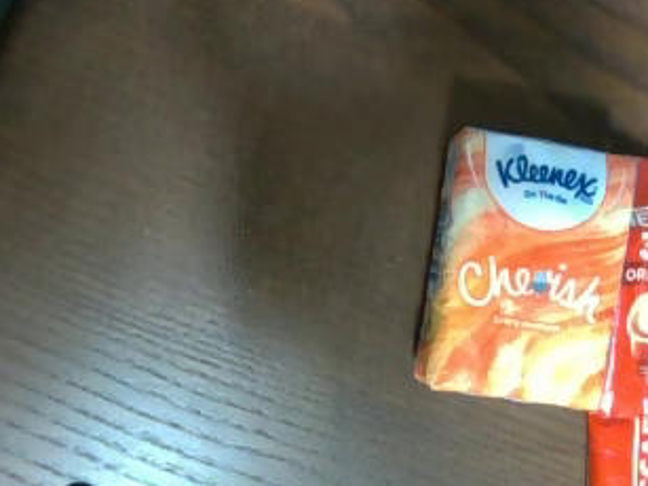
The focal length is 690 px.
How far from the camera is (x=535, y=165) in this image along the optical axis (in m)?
0.186

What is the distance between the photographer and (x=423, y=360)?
191 mm

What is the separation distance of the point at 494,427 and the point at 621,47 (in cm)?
13.0

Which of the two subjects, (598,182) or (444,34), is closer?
(598,182)

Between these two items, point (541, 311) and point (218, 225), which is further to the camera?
point (218, 225)

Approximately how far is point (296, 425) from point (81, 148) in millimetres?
104

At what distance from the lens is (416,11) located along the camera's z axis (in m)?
0.215

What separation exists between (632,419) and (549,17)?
13.1 cm

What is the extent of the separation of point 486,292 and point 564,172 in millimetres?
40

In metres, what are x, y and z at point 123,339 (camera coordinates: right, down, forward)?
(-0.059, 0.029, 0.210)

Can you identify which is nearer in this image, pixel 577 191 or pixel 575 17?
pixel 577 191

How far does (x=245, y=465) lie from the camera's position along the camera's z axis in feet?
0.691

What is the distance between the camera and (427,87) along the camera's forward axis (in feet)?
0.705

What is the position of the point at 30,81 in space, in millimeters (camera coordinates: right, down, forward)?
(-84, -46, 210)

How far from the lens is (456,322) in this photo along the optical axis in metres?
0.185

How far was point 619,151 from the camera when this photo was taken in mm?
218

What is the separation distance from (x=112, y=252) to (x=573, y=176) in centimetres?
13.5

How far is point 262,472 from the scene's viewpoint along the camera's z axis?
21.1 centimetres

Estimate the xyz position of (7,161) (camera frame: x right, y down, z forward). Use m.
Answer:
(-0.091, -0.023, 0.209)

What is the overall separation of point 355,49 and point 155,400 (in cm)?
12.3

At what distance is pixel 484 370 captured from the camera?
0.607 feet
